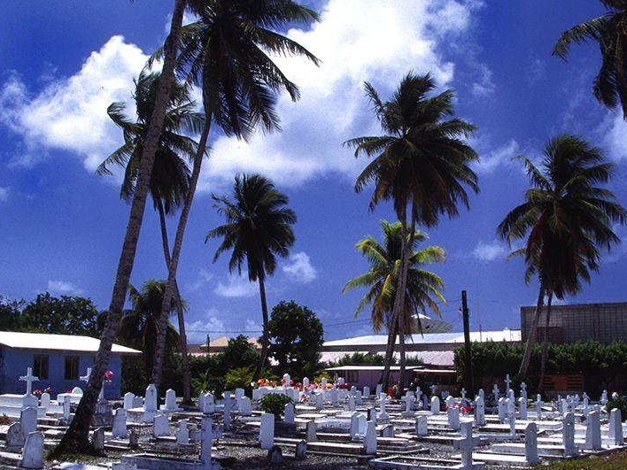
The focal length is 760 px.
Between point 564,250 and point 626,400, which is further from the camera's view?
point 564,250

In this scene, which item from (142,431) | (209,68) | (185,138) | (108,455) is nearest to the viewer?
(108,455)

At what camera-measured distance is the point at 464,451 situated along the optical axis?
1262 cm

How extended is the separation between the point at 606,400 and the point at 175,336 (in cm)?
2840

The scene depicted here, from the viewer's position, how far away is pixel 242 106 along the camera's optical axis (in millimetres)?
23115

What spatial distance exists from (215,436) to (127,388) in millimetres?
28036

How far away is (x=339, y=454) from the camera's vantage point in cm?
1500

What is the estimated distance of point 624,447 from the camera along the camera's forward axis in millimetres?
16640

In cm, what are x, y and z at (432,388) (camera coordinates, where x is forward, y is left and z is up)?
(3538, -561, -722)

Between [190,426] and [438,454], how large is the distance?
630cm

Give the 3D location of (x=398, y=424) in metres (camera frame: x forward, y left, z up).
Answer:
(22.14, -2.52, -5.58)

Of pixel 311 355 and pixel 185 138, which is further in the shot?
pixel 311 355

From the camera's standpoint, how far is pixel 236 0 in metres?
24.7

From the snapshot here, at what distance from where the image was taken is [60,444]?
46.1 ft

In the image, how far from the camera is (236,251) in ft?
140

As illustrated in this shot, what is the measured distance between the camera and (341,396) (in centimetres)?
3037

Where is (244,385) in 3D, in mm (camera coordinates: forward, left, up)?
(34035, 3047, -6725)

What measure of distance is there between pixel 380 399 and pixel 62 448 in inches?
581

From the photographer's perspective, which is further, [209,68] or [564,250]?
[564,250]

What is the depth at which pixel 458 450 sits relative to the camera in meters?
15.3

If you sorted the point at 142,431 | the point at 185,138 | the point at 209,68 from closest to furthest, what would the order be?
the point at 142,431 → the point at 209,68 → the point at 185,138

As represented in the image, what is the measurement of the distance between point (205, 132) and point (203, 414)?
380 inches

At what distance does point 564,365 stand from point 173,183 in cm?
2448
